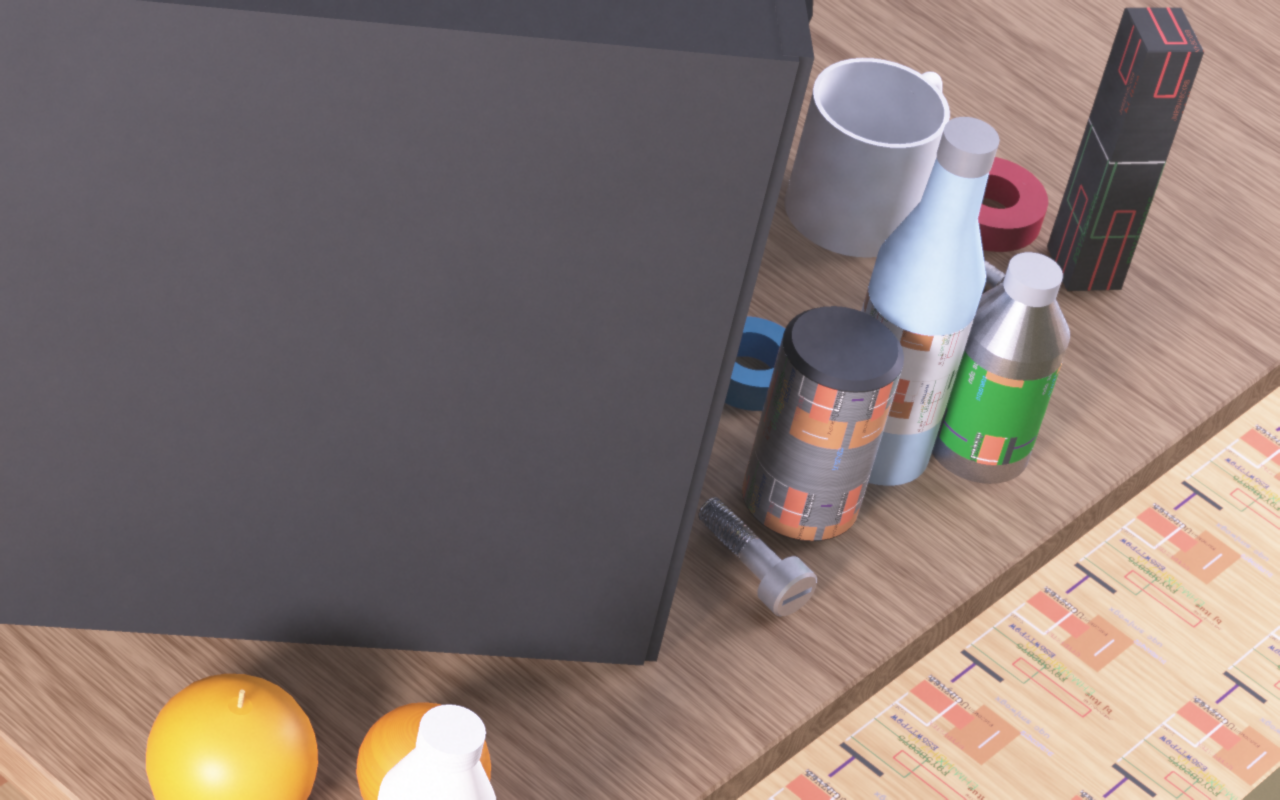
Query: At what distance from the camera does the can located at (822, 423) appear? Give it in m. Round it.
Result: I'd say 2.1 m.
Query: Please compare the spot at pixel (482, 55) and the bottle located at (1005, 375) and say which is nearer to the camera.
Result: The spot at pixel (482, 55) is the nearer one.
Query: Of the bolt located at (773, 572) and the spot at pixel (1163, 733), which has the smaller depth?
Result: the bolt located at (773, 572)
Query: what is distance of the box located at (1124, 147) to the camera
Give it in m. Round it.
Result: 2.2 m from the camera.
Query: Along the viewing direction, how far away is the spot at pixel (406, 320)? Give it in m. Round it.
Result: That's 1.9 m.
